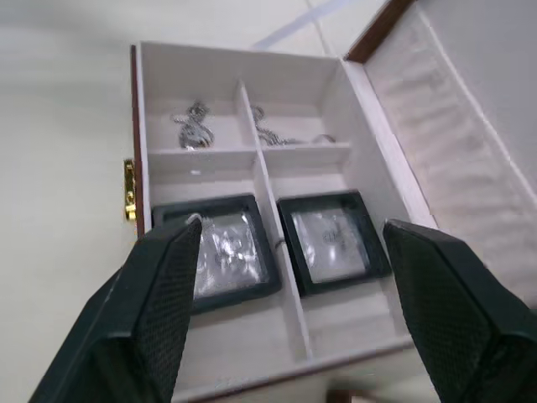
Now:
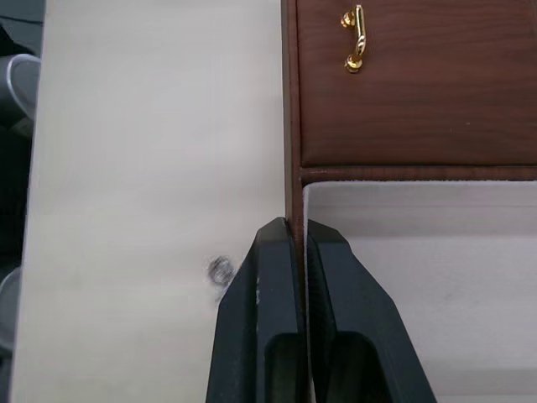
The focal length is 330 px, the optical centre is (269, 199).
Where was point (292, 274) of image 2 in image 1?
on the gripper
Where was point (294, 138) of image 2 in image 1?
moved
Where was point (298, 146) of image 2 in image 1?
moved
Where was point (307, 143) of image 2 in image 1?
moved
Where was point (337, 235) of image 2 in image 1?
on the gripper
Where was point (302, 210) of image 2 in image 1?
moved
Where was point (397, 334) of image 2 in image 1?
on the gripper
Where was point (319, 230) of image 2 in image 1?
on the gripper
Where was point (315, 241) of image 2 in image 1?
on the gripper
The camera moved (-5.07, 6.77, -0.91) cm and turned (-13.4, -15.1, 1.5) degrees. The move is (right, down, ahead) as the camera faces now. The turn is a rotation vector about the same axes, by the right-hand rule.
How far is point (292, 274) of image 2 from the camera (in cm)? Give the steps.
Match in image 1: it moves with the camera, so can't triangulate
Estimated depth ≈ 6.6 cm
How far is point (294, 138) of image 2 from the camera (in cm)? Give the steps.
Match in image 1: it moved, so can't triangulate
Estimated depth ≈ 8.1 cm
